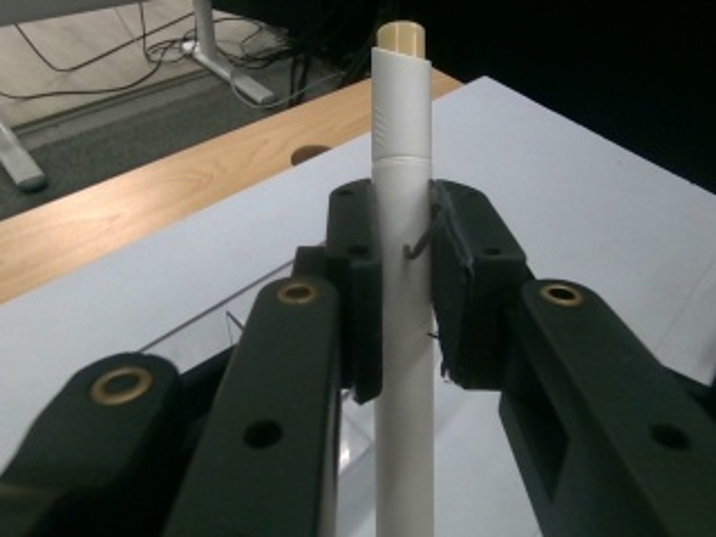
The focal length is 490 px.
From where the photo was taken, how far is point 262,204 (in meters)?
0.377

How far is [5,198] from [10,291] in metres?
1.171

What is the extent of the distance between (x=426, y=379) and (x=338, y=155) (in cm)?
34.8

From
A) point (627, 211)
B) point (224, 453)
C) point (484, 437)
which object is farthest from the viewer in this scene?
point (627, 211)

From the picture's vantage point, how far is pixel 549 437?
0.246 feet

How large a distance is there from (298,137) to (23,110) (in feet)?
4.795

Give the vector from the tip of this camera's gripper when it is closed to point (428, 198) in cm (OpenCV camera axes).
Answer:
(0.8, -1.1, -0.2)

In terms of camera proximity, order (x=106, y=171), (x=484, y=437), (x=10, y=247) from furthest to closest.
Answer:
1. (x=106, y=171)
2. (x=10, y=247)
3. (x=484, y=437)

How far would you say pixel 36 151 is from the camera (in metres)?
1.399

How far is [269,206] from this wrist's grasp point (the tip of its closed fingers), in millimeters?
282

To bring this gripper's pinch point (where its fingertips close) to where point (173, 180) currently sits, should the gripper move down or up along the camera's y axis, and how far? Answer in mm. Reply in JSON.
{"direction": "up", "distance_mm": 71}

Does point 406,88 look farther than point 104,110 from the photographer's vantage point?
No

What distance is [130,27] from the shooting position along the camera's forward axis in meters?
1.947

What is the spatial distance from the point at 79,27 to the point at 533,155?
2083 mm

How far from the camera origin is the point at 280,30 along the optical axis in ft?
6.524

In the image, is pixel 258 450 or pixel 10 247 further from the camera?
pixel 10 247

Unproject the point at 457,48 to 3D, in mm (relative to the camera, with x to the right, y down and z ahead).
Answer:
(250, -552, 1207)

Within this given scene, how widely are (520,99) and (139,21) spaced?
197.2 cm

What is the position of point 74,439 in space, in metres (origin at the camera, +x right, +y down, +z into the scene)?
(-0.032, 0.019, 0.055)

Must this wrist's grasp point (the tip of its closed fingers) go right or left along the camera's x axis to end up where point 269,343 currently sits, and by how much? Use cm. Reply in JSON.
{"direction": "left", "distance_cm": 2.0}

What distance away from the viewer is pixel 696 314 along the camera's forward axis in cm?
34.7

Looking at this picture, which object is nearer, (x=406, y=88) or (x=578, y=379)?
(x=578, y=379)

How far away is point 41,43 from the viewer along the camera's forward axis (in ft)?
5.876

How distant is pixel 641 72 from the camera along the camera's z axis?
0.851 meters

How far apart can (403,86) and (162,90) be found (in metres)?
1.827

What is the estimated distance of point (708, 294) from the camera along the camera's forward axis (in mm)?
362

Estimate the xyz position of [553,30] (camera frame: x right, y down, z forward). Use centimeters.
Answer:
(39.4, -47.9, 96.1)
